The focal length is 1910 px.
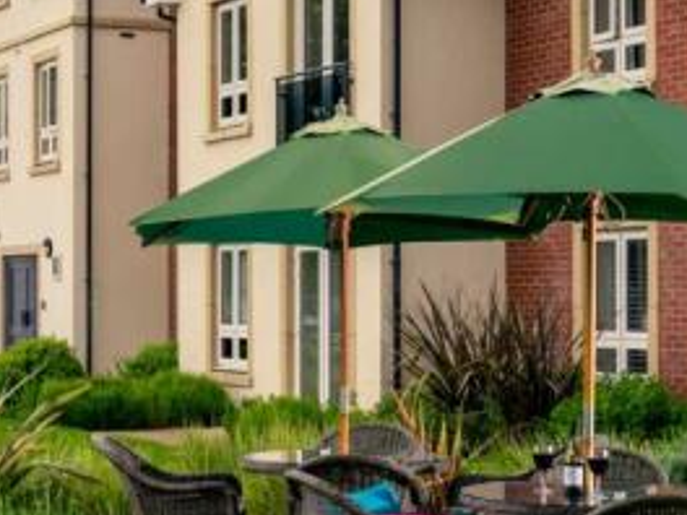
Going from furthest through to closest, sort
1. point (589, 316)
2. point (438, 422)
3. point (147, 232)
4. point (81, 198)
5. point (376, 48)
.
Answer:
point (81, 198), point (376, 48), point (438, 422), point (147, 232), point (589, 316)

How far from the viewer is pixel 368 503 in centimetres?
891

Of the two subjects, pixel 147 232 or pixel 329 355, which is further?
pixel 329 355

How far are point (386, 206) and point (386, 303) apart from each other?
401 inches

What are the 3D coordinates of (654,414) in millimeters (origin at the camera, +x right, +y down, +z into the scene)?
(2743, 1394, 17276)

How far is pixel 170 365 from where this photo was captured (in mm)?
25354

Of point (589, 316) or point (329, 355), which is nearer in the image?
point (589, 316)

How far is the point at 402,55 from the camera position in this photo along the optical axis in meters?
20.2

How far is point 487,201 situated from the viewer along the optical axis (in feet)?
35.7

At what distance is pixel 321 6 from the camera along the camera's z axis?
2186cm

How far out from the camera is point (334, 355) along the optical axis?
21720 millimetres

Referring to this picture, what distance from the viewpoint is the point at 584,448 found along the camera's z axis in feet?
29.9

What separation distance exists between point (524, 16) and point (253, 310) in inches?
200

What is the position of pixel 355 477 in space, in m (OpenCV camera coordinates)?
(0.06, 1.13, 9.85)

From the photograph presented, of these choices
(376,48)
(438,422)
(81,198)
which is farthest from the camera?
(81,198)

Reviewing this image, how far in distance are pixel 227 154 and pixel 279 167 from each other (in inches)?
480

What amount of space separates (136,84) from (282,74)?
21.4 ft

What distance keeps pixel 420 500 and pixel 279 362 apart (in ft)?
42.8

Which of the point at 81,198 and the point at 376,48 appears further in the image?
the point at 81,198

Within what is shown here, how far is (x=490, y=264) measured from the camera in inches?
807

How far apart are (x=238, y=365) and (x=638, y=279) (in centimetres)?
662

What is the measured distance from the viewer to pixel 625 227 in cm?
1882

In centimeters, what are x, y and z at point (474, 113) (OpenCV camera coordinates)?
(139, -154, 2054)
